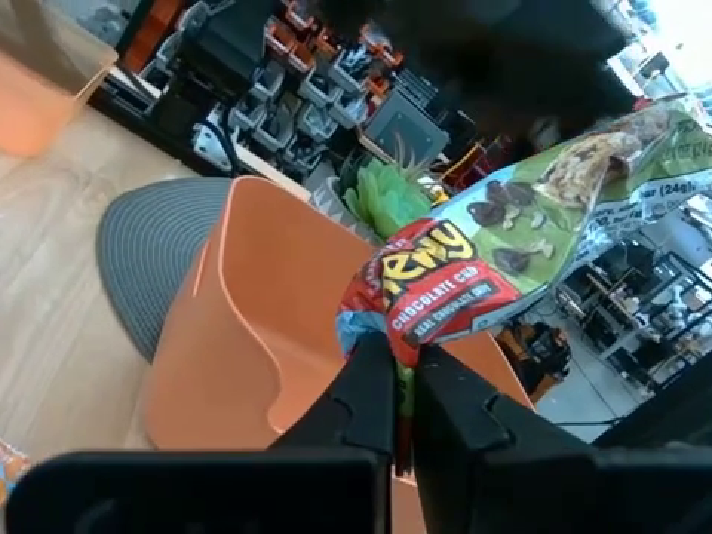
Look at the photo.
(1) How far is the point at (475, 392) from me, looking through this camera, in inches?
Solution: 2.9 inches
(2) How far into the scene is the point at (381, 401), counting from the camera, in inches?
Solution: 2.8 inches
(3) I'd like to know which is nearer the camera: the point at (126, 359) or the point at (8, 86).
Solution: the point at (126, 359)
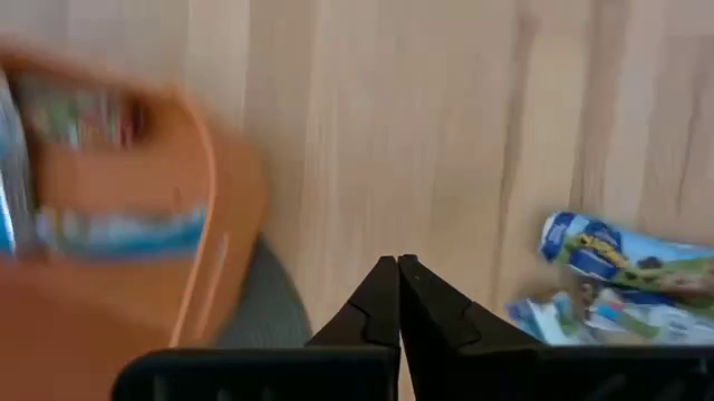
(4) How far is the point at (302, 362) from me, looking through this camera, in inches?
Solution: 1.4 inches
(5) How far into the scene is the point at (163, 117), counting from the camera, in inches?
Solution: 10.6 inches
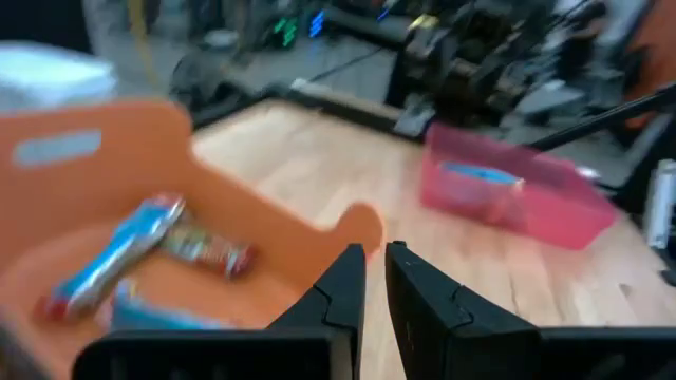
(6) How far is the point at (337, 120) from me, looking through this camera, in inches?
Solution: 28.6 inches
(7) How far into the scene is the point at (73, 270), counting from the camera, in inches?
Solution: 11.7 inches
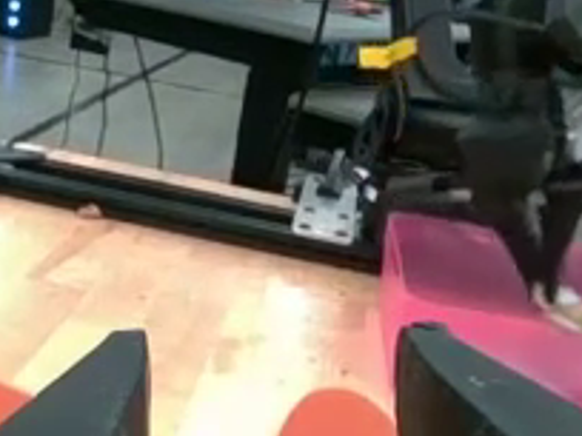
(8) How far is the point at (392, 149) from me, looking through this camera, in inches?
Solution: 29.2 inches
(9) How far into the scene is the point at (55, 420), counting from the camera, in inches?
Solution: 3.1 inches
